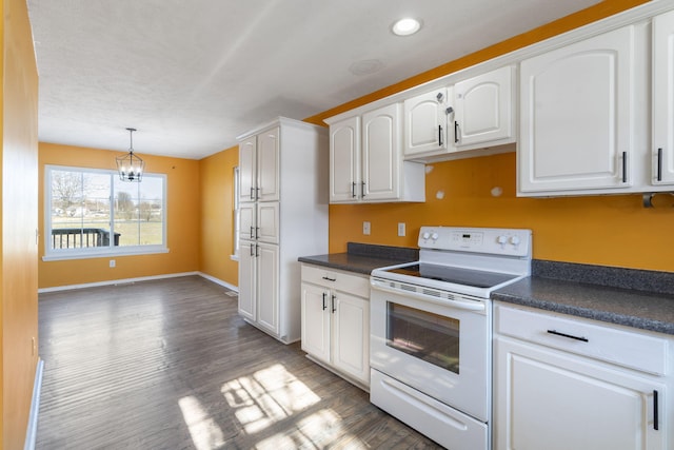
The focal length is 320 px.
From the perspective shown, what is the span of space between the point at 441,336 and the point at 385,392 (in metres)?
0.65

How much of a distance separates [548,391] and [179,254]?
266 inches

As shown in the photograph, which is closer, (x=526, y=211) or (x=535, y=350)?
(x=535, y=350)

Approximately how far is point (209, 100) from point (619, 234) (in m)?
3.58

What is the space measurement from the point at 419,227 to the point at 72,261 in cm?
605

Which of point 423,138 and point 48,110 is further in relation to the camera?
point 48,110

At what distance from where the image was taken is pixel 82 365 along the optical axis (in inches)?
112

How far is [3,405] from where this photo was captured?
1121 mm

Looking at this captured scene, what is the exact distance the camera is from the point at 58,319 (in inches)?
158

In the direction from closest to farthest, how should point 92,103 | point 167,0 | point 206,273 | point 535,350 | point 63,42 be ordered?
1. point 535,350
2. point 167,0
3. point 63,42
4. point 92,103
5. point 206,273

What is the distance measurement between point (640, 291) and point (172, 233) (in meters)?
7.02

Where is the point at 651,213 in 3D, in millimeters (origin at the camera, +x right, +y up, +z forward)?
(1611, 59, 1623)

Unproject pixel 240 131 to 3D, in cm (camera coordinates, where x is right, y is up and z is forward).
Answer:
(-139, 135, 455)

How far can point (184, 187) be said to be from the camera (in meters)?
6.73

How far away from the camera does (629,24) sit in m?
1.46

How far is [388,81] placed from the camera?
2.88 metres

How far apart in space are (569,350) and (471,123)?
1354mm

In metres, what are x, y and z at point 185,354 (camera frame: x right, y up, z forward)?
(-1.46, -1.25, 3.05)

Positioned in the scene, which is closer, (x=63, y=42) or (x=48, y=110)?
(x=63, y=42)

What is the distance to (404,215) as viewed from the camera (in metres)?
2.81

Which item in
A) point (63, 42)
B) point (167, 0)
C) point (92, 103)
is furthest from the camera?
point (92, 103)

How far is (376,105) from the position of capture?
2586mm

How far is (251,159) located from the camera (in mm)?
3734
